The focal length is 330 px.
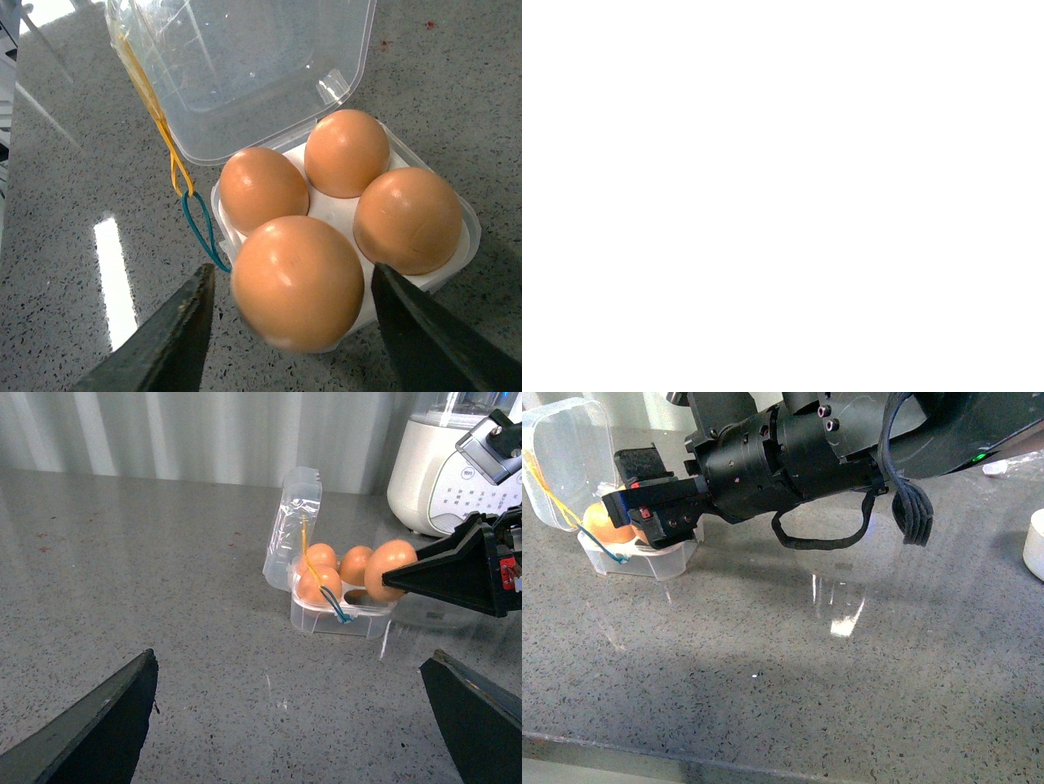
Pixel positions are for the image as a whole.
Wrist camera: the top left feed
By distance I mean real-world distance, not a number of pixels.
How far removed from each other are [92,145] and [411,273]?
0.841 ft

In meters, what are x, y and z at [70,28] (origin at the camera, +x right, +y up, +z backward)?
(-0.247, 0.222, -0.415)

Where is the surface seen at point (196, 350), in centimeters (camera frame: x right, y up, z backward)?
(-1.6, -3.7, -8.0)

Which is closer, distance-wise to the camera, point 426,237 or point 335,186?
point 426,237

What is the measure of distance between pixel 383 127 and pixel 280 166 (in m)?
0.060

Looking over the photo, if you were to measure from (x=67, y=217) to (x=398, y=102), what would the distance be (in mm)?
251

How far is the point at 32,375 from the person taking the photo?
170 millimetres

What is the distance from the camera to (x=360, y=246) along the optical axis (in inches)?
5.34

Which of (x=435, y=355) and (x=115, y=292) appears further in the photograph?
(x=115, y=292)

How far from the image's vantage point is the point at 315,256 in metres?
0.091

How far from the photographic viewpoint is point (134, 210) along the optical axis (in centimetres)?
21.9

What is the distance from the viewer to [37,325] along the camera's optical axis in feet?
0.610

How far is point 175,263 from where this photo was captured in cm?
19.0

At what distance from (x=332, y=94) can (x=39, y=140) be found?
264mm

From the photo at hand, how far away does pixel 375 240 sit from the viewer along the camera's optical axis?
12.5cm

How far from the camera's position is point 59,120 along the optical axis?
301 millimetres

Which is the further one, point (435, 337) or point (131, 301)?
point (131, 301)
